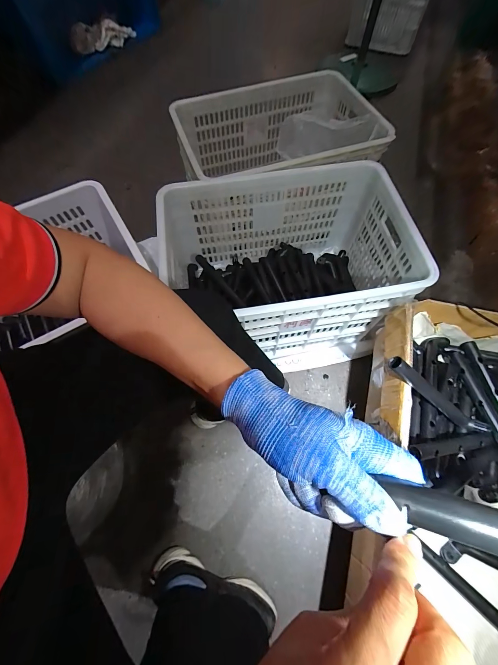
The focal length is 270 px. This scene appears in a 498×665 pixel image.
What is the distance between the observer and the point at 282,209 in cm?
76.5

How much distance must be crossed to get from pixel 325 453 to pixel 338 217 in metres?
0.810

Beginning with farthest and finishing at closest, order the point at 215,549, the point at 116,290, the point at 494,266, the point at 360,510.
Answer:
the point at 494,266 > the point at 215,549 > the point at 116,290 > the point at 360,510

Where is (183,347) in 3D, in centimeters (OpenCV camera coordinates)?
(-5.1, 1.1, 21.6)

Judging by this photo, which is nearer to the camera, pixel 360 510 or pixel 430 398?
pixel 360 510

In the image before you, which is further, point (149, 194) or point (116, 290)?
point (149, 194)

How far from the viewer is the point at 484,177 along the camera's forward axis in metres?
1.081

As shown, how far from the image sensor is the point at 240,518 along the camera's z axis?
651 mm

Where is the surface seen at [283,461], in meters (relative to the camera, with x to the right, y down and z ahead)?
(0.021, 0.077, 0.164)

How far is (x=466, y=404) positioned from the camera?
562 millimetres

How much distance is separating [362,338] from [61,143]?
136.5 cm

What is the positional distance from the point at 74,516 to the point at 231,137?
111.2 cm

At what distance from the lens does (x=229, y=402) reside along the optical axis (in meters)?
0.195

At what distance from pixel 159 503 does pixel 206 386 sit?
59.6cm

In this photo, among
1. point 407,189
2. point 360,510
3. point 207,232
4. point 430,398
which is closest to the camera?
point 360,510

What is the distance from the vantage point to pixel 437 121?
47.75 inches

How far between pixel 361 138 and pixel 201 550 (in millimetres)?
1123

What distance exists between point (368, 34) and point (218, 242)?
4.683 ft

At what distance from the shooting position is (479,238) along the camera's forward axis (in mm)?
972

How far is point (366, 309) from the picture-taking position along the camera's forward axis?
23.84 inches

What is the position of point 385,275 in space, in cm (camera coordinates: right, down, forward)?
(34.9, -14.4, 70.1)

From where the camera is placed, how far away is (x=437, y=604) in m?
0.456

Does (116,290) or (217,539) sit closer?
(116,290)
